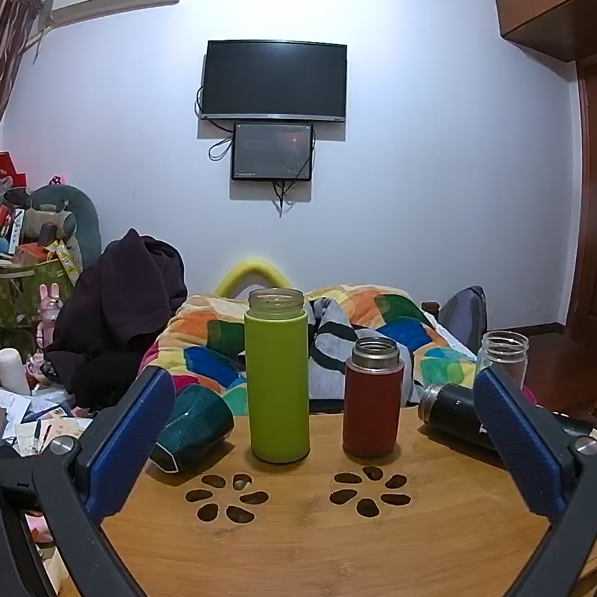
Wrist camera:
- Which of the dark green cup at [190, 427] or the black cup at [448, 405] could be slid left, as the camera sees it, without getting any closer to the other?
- the dark green cup
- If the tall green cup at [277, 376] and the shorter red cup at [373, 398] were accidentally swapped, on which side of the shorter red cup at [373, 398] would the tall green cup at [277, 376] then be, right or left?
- right
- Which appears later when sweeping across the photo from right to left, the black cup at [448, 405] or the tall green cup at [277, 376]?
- the tall green cup
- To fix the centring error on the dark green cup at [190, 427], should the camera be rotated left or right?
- left
